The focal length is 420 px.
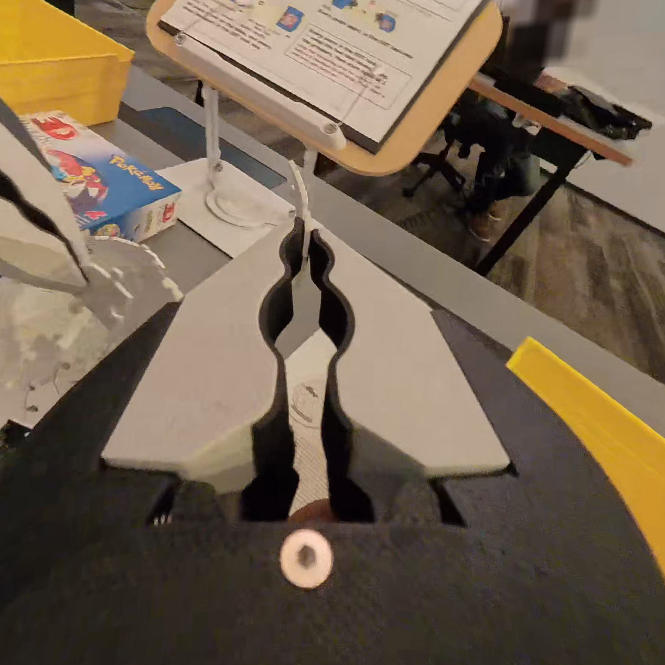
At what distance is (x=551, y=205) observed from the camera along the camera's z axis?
356.5 cm

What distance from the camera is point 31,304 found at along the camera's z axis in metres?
0.225

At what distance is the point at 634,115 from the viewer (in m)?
1.537

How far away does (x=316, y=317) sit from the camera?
1.524ft

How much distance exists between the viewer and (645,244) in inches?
147.83

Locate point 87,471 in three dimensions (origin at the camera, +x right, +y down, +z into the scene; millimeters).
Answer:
(-37, 20, 64)

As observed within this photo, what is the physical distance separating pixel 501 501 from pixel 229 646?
39 mm

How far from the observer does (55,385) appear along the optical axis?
23.8 centimetres

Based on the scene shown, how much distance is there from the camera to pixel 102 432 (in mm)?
69

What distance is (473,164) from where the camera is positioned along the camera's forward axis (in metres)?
3.502

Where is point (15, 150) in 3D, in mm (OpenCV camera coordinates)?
(-143, -82, 170)

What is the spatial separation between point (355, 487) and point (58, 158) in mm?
418

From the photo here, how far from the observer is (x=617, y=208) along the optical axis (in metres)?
4.255

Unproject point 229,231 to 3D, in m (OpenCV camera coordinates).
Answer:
(-0.129, -0.128, 0.498)

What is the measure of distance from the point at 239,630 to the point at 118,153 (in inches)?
19.91

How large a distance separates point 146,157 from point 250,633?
2.012ft

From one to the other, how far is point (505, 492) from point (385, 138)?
0.386 m

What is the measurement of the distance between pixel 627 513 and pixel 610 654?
0.071 ft
